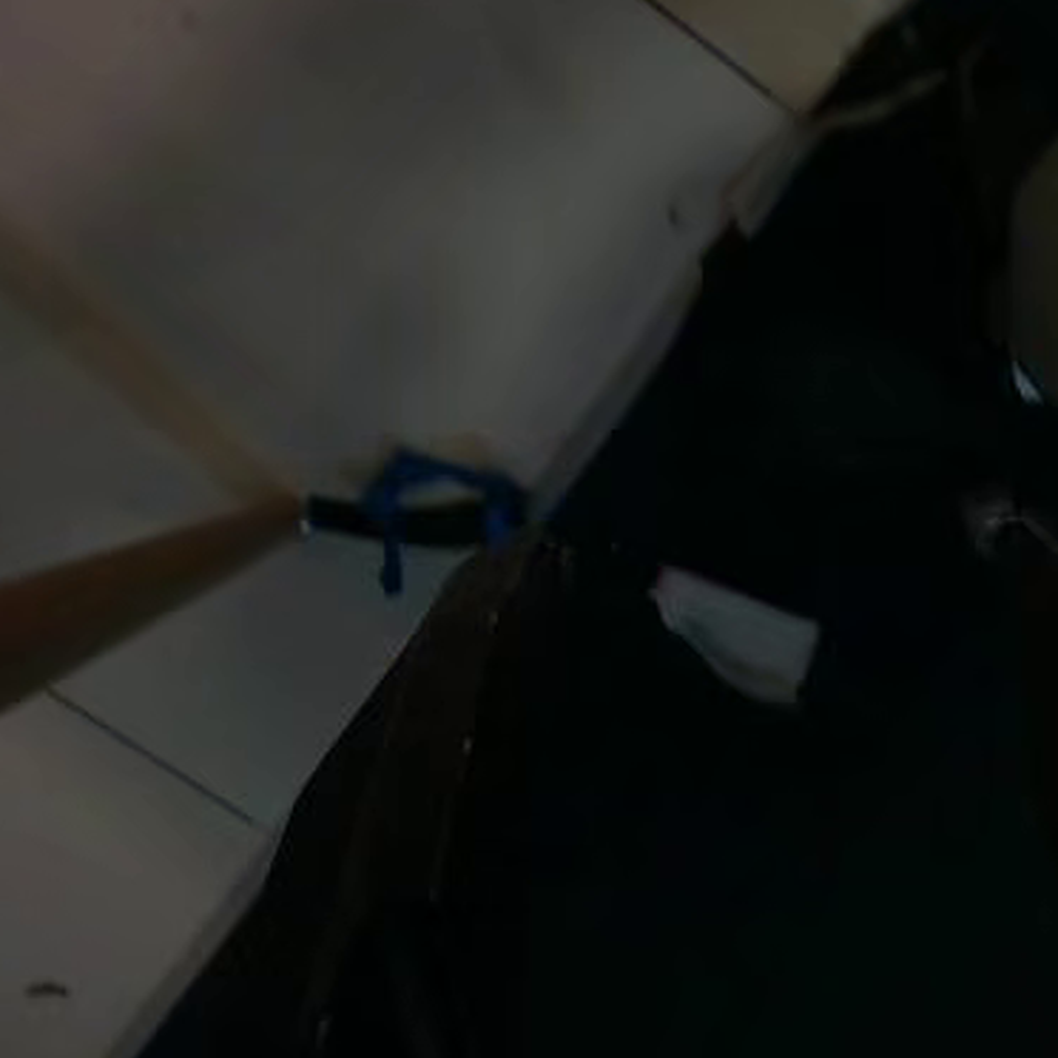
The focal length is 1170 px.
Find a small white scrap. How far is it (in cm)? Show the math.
Location: (755, 647)
Edges: (660, 612), (806, 669)
Apparent span = √((806 - 660)² + (669 - 612)²) = 157 px
True span ≈ 7.6 cm
Distance = focal length · true span / apparent span = 1170 · 7.6 / 157 = 56.6 cm
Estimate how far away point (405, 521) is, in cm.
55.9
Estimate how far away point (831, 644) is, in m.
0.558
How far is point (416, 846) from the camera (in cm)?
7.0
